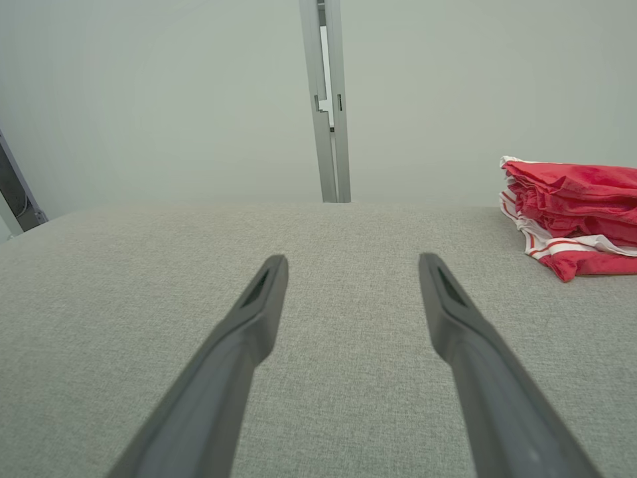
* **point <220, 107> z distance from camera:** 32.6 inches
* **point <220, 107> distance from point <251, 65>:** 5.3 inches
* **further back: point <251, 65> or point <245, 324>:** point <251, 65>
